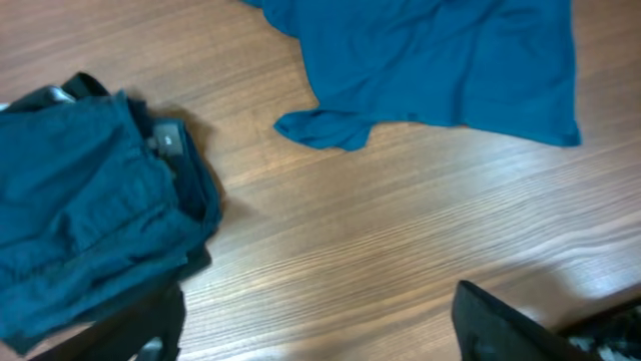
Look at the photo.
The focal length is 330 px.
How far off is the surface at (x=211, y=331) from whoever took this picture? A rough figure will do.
45 centimetres
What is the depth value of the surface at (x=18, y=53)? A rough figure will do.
47 centimetres
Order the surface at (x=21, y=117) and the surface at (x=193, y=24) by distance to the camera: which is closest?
the surface at (x=21, y=117)
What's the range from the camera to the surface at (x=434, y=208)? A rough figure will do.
48 centimetres
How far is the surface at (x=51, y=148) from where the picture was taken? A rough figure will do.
34 centimetres
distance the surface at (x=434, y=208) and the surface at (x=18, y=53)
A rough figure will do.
64 centimetres
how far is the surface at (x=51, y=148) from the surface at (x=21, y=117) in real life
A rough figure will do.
5 centimetres
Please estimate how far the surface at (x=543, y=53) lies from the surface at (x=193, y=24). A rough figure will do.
54 centimetres
